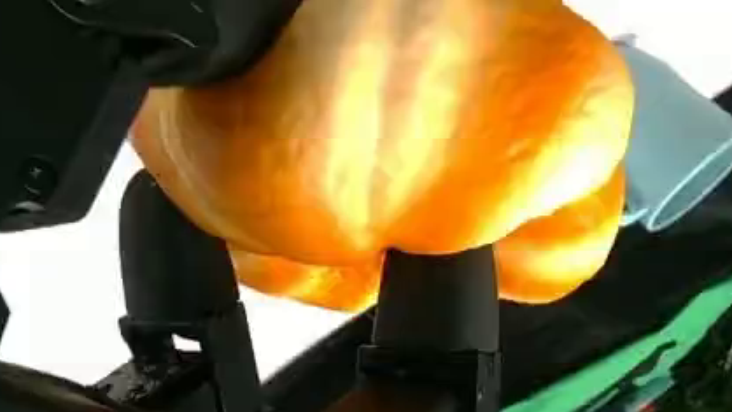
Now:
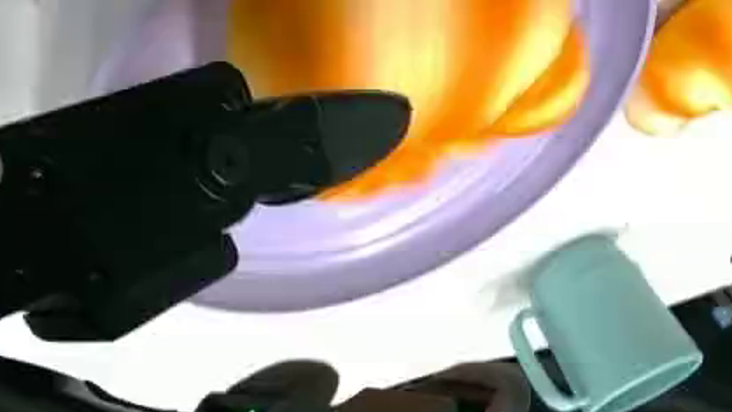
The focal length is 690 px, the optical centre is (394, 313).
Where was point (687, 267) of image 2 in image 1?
[710, 57]
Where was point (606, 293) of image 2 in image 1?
[640, 97]
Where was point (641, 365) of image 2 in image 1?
[692, 157]
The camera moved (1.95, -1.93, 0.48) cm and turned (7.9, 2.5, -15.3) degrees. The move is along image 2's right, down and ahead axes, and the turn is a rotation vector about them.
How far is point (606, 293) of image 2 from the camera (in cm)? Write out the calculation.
Same point in image 1: (640, 97)
Lens distortion: small
Corrected for the turn = (640, 97) rotated by (-7.9, -2.5, 15.3) degrees = (635, 264)
Shift in x = 635 - 606 = 29 px
Pixels from centre = 635 - 394 = 241 px
Depth = (focal length · move right - pixels from centre · move ahead) / shift = (690 · 1.95 - 241 · 0.48) / 29 = (1345.5 - 115.68) / 29 = 1229.82 / 29 = 42.4 cm
